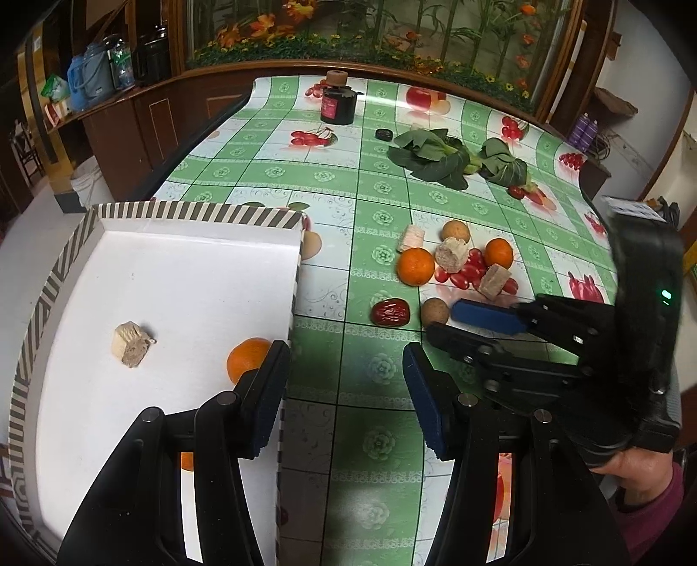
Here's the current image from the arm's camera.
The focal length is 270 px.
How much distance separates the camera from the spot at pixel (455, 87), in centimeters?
roughly 88.3 centimeters
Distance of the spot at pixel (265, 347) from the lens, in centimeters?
roughly 14.1 centimeters
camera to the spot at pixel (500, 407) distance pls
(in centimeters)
roughly 9.9 centimeters
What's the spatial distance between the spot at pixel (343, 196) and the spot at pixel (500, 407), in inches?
roughly 9.4 inches
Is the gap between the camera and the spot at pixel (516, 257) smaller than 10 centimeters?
no
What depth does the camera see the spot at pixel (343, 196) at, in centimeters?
roughly 27.1 centimeters
